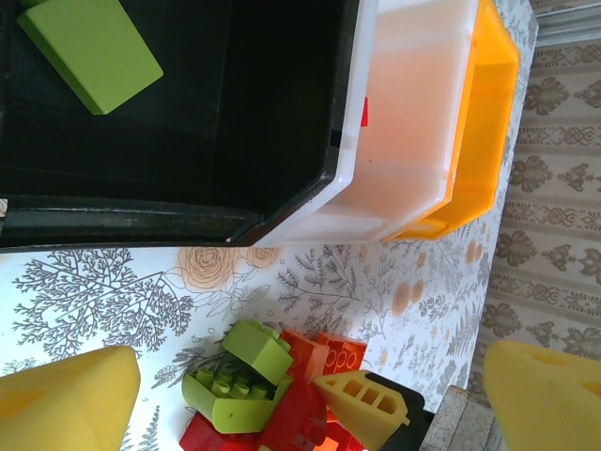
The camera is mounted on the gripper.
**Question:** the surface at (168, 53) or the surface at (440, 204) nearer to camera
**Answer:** Should be the surface at (168, 53).

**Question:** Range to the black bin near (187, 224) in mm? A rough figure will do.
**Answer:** Close to 151 millimetres.

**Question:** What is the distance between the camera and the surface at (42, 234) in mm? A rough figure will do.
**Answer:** Its depth is about 117 millimetres.

